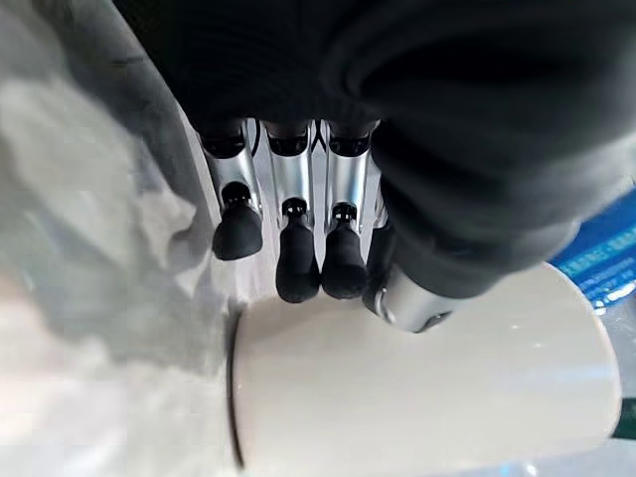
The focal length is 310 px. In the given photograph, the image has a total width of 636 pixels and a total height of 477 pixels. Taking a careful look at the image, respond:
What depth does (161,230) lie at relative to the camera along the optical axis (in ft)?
0.352

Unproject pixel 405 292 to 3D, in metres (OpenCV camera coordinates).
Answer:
(0.027, 0.012, 0.103)

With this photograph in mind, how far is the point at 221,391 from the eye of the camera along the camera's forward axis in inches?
5.83

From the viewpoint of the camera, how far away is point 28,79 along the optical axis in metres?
0.059

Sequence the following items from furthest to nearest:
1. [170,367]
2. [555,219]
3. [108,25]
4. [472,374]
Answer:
[472,374] → [170,367] → [108,25] → [555,219]

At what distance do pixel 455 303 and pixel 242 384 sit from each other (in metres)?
0.110

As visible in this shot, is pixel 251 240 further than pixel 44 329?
Yes

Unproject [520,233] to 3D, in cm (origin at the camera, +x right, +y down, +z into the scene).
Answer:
(4.0, -0.5, 6.3)

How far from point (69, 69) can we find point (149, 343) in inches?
2.98

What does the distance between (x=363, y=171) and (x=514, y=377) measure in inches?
4.75

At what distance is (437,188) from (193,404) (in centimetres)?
12.2

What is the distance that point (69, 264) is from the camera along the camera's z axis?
0.069 metres

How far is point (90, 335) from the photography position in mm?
75

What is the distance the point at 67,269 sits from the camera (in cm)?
6.8

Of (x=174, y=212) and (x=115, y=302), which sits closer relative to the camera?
(x=115, y=302)

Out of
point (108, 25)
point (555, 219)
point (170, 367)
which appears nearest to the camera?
point (555, 219)

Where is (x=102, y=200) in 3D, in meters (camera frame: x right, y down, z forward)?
(-0.057, -0.015, 0.080)

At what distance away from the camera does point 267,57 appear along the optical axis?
0.060 metres

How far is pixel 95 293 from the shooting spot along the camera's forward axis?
0.250 ft

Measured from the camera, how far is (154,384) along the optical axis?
0.100 metres

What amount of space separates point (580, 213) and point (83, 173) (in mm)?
109

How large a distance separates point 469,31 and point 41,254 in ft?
0.281

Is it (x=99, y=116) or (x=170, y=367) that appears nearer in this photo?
(x=99, y=116)
